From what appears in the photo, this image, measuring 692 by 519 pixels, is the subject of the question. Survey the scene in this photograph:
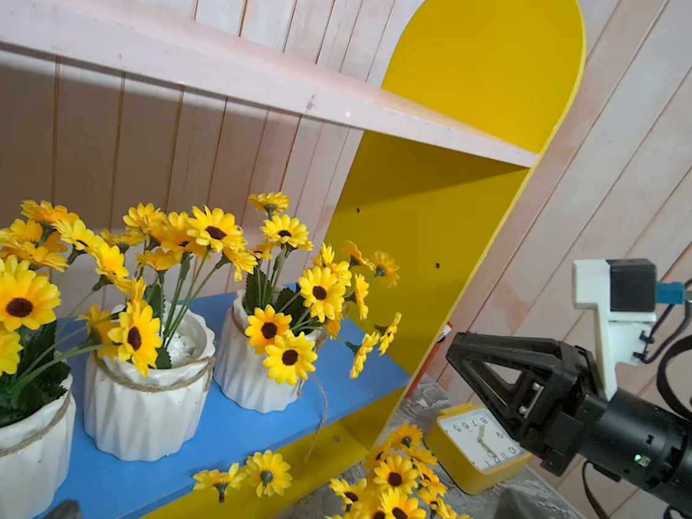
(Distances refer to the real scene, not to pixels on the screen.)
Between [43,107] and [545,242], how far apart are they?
745 millimetres

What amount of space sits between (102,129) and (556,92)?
47.0 centimetres

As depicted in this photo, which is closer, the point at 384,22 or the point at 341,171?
the point at 384,22

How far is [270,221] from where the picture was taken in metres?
0.33

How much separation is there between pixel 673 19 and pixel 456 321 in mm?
516

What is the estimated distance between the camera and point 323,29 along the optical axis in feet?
2.01

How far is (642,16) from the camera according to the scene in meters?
0.66

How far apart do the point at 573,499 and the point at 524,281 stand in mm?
344

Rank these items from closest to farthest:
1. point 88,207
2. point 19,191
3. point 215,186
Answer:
1. point 19,191
2. point 88,207
3. point 215,186

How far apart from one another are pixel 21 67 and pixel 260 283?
31.3 cm

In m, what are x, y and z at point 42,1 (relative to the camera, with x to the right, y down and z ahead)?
(-0.083, -0.066, 0.105)

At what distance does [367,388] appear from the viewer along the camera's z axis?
1.486 ft

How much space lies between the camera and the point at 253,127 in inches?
23.72

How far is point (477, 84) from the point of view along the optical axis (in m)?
0.44

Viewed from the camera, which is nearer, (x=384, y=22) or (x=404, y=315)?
(x=404, y=315)

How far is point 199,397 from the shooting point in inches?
11.31

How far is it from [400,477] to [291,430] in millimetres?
103

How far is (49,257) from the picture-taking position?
219 millimetres

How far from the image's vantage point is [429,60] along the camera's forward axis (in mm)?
473

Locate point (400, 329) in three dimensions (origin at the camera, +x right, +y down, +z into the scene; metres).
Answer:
(0.062, 0.081, 0.511)

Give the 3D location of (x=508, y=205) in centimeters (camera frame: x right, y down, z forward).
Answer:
(15.2, -4.7, 42.6)

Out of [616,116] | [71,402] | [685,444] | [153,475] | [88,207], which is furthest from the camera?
[616,116]

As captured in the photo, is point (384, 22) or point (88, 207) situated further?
point (384, 22)
